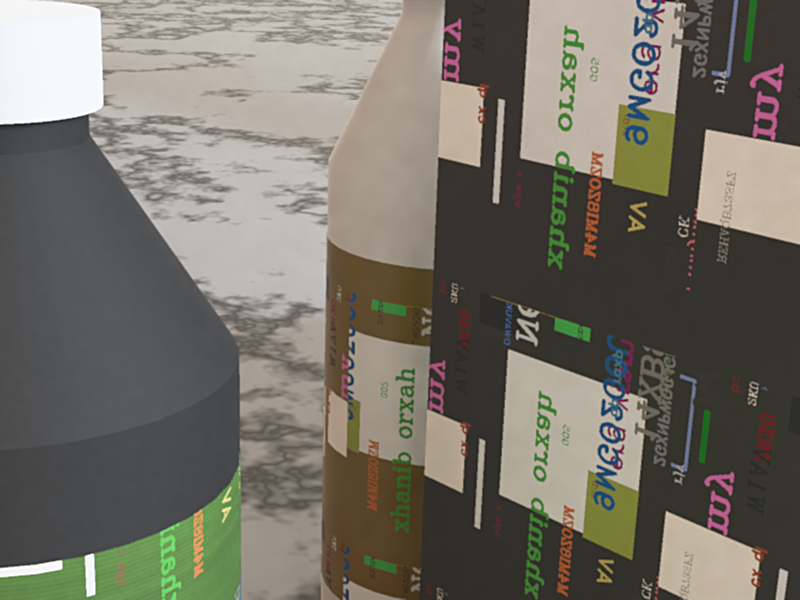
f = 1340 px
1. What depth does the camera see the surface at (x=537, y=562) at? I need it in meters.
0.262 m.
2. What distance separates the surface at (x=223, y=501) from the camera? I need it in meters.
0.196 m.
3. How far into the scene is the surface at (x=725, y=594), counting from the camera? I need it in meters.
0.230 m.
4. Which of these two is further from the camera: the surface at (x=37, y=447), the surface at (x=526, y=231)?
The surface at (x=526, y=231).
